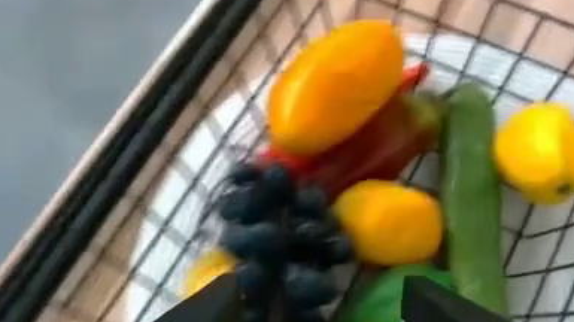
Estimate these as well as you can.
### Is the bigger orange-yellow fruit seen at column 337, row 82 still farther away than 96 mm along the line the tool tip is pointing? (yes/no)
yes

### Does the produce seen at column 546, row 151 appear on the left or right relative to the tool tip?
right

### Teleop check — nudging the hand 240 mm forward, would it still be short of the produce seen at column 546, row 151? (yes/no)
no

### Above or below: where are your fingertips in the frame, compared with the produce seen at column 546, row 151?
below

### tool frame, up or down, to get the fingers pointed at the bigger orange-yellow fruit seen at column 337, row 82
up

